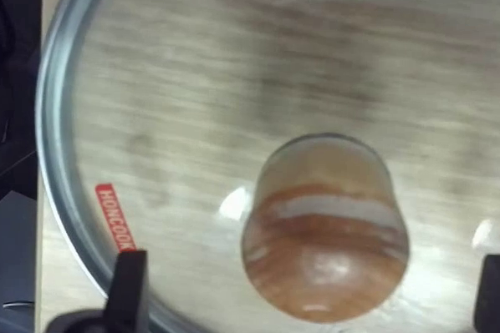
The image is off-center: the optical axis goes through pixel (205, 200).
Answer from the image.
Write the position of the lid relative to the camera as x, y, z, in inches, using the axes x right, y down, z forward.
[2.6, -1.9, 6.8]
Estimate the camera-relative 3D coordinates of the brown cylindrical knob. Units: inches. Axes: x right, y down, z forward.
[0.9, 0.4, 4.7]
